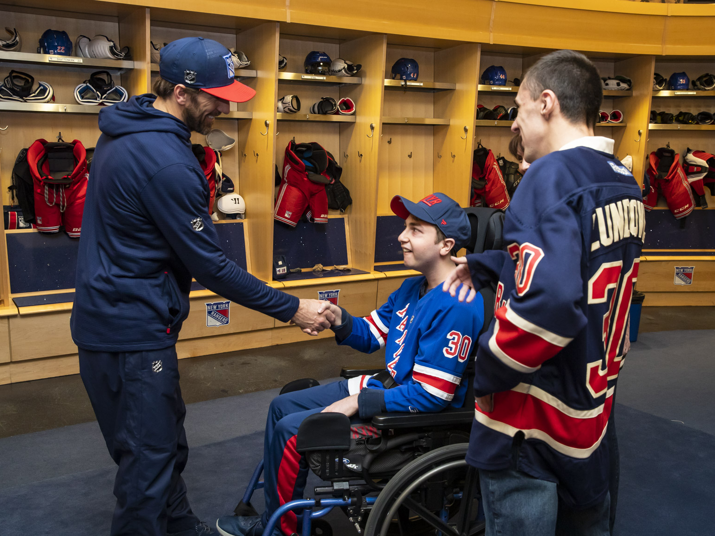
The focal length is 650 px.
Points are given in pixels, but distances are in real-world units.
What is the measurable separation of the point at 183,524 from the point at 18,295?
267 centimetres

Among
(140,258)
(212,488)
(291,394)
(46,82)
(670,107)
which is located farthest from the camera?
(670,107)

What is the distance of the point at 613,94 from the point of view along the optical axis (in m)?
5.92

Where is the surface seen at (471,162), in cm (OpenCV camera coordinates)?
(96, -89, 542)

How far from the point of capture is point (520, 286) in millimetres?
1111

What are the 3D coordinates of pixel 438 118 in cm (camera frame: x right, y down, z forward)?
(71, -131, 564)

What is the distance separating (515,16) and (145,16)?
116 inches

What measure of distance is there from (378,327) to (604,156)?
1197mm

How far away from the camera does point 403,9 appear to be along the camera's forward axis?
4853 mm

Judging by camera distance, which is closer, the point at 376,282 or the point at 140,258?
the point at 140,258

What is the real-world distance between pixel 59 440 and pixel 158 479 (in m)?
1.49

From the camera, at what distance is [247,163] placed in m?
4.95

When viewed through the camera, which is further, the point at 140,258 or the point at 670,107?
the point at 670,107

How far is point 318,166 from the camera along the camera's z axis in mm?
5059

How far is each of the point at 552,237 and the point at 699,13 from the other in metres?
5.75

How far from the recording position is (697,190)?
606cm

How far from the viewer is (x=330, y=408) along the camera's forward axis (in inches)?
75.3

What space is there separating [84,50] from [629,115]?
472 centimetres

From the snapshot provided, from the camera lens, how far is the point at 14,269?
416 cm

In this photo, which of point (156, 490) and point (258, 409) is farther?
point (258, 409)

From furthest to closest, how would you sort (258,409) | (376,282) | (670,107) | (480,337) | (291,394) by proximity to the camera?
(670,107)
(376,282)
(258,409)
(291,394)
(480,337)

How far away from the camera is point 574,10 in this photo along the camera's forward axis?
5.43 meters

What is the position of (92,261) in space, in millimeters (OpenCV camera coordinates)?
(-734, -19, 1803)
